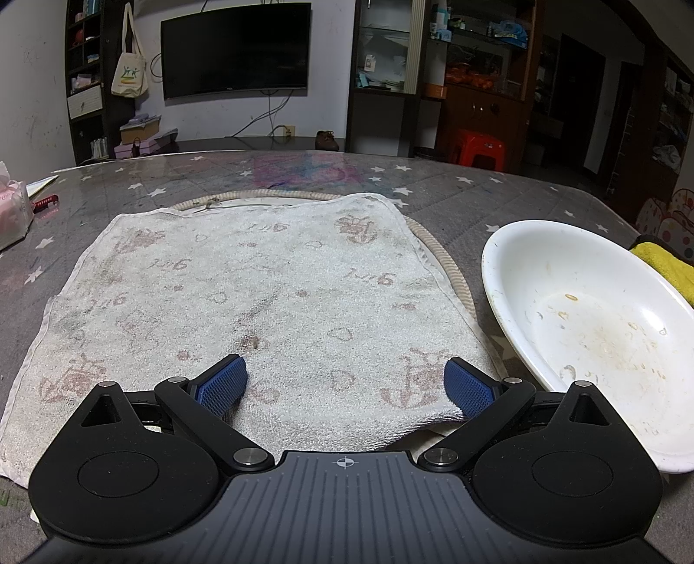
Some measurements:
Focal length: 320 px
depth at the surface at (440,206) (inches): 13.3
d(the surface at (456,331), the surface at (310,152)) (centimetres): 38.8
